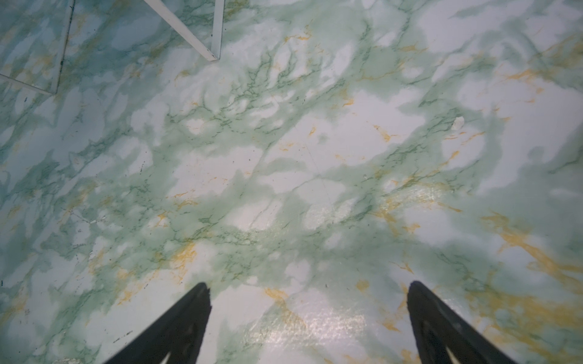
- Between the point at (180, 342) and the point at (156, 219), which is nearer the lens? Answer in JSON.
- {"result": "point at (180, 342)"}
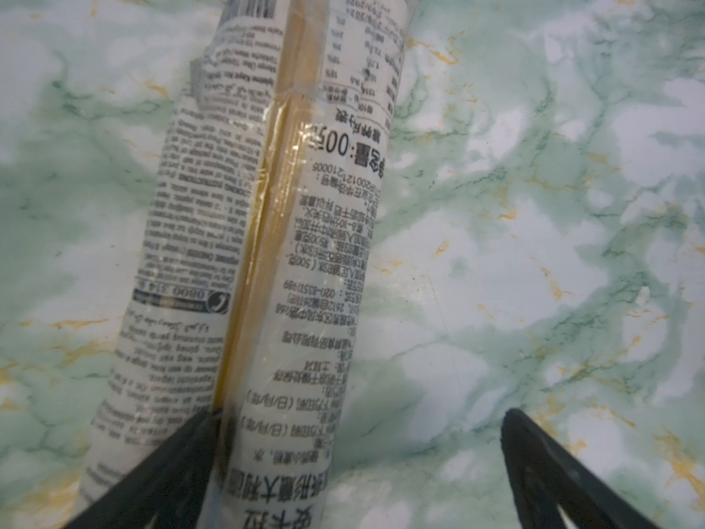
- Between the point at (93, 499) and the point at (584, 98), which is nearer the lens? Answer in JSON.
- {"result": "point at (93, 499)"}
